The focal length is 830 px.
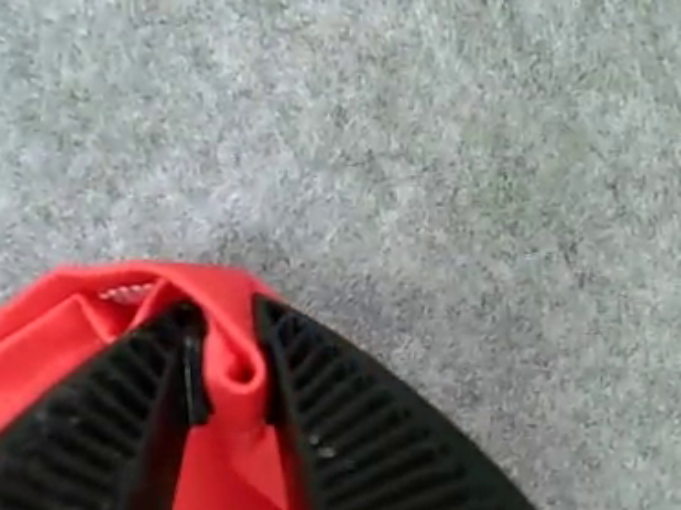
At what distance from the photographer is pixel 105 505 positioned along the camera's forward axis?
88mm

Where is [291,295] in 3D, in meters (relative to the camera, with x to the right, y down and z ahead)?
(-0.011, 0.009, 0.181)

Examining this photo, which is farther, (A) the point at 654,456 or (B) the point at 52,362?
(A) the point at 654,456

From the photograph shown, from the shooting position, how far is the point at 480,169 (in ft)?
0.65

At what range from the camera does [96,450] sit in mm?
95

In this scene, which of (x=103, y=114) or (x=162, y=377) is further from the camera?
(x=103, y=114)

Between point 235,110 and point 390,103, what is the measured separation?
0.04 metres

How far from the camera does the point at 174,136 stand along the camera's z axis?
173 mm

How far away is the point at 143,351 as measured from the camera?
0.12m

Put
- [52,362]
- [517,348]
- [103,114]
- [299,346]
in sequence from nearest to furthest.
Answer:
[299,346] < [52,362] < [103,114] < [517,348]

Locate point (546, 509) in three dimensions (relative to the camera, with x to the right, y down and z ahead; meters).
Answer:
(0.047, 0.058, 0.202)

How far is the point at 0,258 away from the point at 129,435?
7.8 cm

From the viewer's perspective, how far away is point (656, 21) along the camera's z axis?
0.701ft

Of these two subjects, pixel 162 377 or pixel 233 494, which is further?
pixel 233 494

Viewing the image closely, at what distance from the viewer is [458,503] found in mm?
90

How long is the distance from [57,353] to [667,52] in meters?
0.16

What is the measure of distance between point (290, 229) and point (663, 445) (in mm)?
107

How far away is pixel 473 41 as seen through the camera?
0.20 meters

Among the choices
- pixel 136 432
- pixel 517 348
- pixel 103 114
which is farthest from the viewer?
pixel 517 348

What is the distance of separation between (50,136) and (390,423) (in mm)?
100

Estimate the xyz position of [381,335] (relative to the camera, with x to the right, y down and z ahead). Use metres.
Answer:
(0.009, 0.018, 0.188)

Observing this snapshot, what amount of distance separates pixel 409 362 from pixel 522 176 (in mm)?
52

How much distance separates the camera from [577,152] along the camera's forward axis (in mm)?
207
